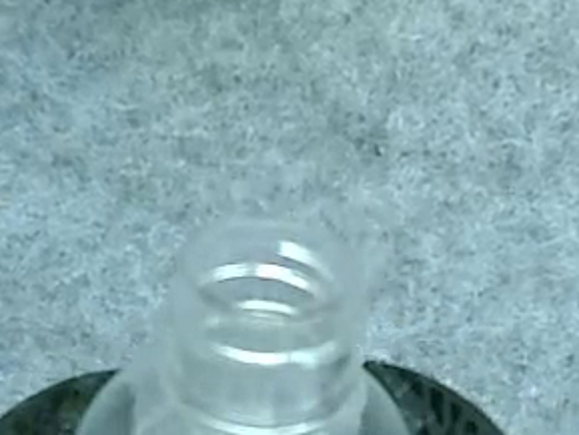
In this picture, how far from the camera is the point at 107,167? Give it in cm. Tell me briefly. It's 17.5 centimetres away.
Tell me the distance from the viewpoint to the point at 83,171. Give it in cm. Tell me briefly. Its depth is about 17.5 centimetres.
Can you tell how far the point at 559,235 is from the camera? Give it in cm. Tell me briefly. 18.6 centimetres or so.
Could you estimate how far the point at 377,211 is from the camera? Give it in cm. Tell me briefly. Depth: 18.2 centimetres.
